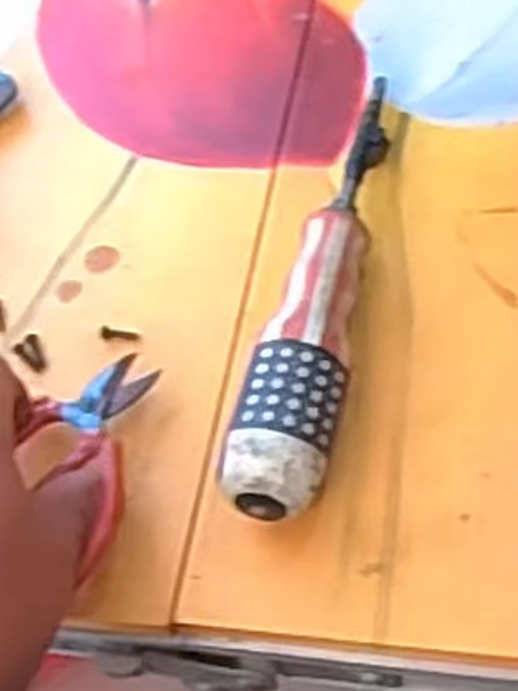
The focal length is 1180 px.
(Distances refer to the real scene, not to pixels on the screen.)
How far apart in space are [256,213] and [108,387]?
0.09m

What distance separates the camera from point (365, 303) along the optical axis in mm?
410

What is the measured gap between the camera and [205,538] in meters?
0.37

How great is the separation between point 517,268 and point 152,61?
0.18 meters

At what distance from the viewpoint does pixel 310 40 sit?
0.48 meters

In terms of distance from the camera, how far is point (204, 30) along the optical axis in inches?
19.60

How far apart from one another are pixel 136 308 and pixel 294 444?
0.344 feet

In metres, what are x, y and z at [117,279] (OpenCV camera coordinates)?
(-0.051, -0.024, 0.435)

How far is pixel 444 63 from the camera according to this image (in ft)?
1.54

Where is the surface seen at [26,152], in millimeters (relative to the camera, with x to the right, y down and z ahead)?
(-90, -76, 475)

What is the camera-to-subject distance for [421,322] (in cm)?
40.4

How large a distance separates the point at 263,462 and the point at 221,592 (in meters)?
0.05

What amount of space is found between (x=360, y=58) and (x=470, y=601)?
0.763ft

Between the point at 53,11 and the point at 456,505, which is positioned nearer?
the point at 456,505

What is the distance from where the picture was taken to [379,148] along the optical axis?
43.9 centimetres

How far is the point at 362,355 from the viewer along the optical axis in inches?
15.73

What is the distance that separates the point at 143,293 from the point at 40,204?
0.204 ft

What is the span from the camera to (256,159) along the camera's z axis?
455mm

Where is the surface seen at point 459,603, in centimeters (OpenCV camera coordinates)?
(6.0, 7.7, 34.6)
